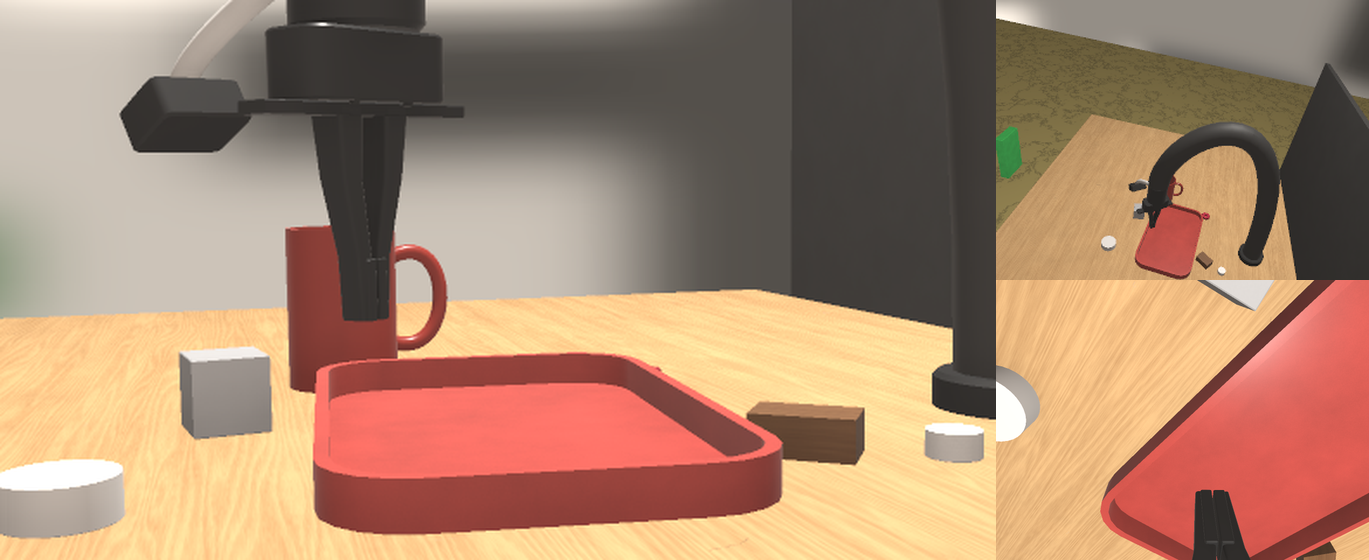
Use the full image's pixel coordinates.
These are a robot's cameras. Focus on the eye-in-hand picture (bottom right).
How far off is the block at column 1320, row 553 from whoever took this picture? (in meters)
The depth is 0.239 meters.
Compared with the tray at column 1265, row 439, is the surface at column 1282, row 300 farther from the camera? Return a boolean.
false
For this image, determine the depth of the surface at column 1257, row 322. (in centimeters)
About 14.5 centimeters.
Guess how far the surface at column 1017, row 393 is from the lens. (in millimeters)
Roughly 150 millimeters from the viewpoint.
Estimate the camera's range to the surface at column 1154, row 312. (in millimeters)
Approximately 141 millimeters.
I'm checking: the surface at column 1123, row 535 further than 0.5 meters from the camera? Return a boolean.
false
